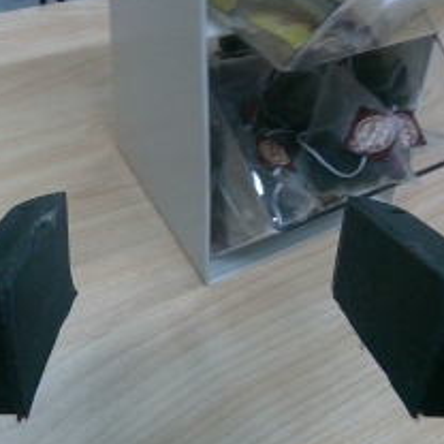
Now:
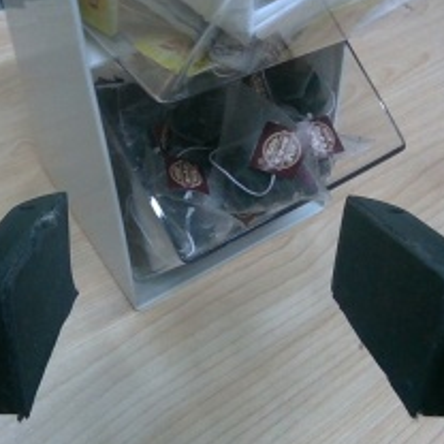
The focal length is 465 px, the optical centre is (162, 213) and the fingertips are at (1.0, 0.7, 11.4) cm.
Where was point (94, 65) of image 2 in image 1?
[210, 36]
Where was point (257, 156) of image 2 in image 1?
[349, 138]
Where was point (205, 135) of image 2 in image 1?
[291, 119]
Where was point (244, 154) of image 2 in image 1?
[333, 137]
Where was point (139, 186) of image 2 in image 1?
[237, 158]
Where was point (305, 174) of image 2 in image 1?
[395, 159]
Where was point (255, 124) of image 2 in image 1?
[343, 110]
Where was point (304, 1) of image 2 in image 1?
out of view
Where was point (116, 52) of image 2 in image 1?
[233, 25]
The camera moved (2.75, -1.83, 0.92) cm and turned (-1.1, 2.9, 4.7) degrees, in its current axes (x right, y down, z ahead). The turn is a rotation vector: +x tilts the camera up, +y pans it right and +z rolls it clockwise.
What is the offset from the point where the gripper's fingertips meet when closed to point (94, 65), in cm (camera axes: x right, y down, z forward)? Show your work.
In image 1: (210, 36)
Lens distortion: small
Without the rotation = (210, 36) rotated by (1.1, -2.9, -4.7) degrees = (172, 24)
Parallax in x = 172 - 94 = 78 px
Pixels from centre = 172 - 162 = 10 px
Depth = (focal length * move right - pixels from centre * move ahead) / parallax = (465 * 2.75 - 10 * 0.92) / 78 = (1278.75 - 9.2) / 78 = 1269.55 / 78 = 16.3 cm
Right of the camera = (x - centre x) * depth / focal length = (94 - 162) * 16.3 / 465 = -2.4 cm
Down from the camera = (y - centre y) * depth / focal length = (65 - 213) * 16.3 / 465 = -5.2 cm
Offset = (right, down, depth) - fingertips = (-2.4, -5.2, 16.3) - (1.0, 0.7, 11.4) = (-3.4, -5.9, 4.9) cm
Between the fingers? no
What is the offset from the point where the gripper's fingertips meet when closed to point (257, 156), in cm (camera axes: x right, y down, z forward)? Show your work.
In image 1: (349, 138)
Lens distortion: small
Without the rotation = (349, 138) rotated by (1.1, -2.9, -4.7) degrees = (316, 116)
Parallax in x = 316 - 257 = 59 px
Pixels from centre = 316 - 162 = 154 px
Depth = (focal length * move right - pixels from centre * move ahead) / parallax = (465 * 2.75 - 154 * 0.92) / 59 = (1278.75 - 141.68) / 59 = 1137.07 / 59 = 19.3 cm
Right of the camera = (x - centre x) * depth / focal length = (257 - 162) * 19.3 / 465 = 3.9 cm
Down from the camera = (y - centre y) * depth / focal length = (156 - 213) * 19.3 / 465 = -2.4 cm
Offset = (right, down, depth) - fingertips = (3.9, -2.4, 19.3) - (1.0, 0.7, 11.4) = (2.9, -3.1, 7.9) cm
Between the fingers? no
